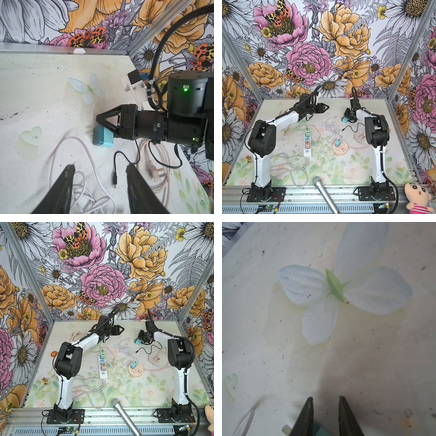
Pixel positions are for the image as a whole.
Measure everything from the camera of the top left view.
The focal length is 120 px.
how far the teal plug at 102,138 from gripper fingers
Roughly is fine. Tell me briefly. Close to 182 mm.
